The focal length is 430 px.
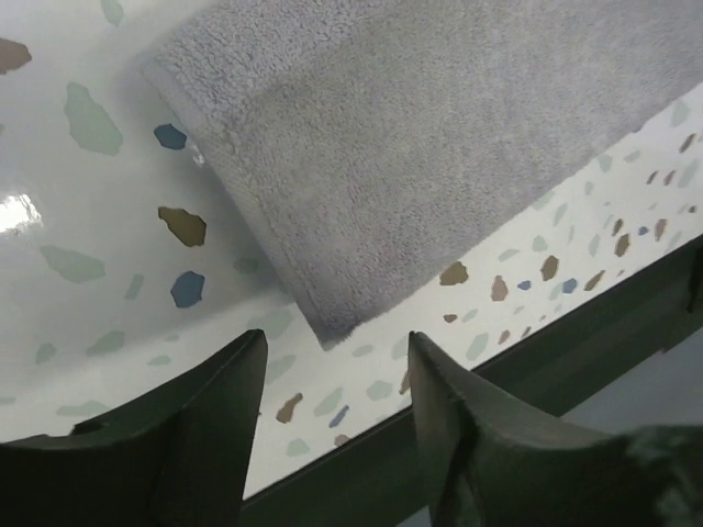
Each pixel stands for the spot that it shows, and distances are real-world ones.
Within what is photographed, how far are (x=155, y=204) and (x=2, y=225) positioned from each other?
42 millimetres

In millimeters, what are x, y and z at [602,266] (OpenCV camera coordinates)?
(168, -1, 293)

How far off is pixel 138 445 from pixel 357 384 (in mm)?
178

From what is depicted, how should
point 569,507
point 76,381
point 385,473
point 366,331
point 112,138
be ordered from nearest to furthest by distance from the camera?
point 569,507
point 112,138
point 76,381
point 366,331
point 385,473

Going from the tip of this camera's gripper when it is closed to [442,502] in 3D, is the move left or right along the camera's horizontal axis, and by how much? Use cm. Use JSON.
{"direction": "right", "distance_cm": 2.6}

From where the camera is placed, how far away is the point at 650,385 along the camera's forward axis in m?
0.429

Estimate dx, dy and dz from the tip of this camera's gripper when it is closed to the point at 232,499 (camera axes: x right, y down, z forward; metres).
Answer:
(-0.023, 0.034, -0.042)

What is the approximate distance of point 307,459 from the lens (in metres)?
0.241

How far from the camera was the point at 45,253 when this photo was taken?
0.443 ft

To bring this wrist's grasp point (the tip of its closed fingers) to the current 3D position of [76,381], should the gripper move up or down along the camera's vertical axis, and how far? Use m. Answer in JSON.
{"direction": "down", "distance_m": 0.018}

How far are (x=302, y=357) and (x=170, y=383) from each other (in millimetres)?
111

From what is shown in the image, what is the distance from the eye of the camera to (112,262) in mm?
146

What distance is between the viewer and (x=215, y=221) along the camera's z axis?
0.156 meters

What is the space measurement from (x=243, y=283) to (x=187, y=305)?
0.075ft

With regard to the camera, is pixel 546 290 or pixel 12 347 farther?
pixel 546 290

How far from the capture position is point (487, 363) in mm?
281

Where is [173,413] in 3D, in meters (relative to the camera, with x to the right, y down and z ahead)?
(-0.034, 0.027, 0.078)

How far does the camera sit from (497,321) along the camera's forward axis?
26.5 centimetres

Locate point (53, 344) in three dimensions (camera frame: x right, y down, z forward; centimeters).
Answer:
(-10.7, 2.7, 14.9)

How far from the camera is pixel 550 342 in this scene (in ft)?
0.995

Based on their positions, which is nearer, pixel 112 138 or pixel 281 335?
pixel 112 138

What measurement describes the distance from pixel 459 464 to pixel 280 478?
0.624 feet

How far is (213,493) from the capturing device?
0.092 m

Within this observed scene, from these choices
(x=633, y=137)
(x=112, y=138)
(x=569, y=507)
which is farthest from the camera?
(x=633, y=137)

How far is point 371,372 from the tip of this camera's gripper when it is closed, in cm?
9.2

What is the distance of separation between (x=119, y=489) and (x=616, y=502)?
5.8 cm

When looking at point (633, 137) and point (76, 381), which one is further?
point (633, 137)
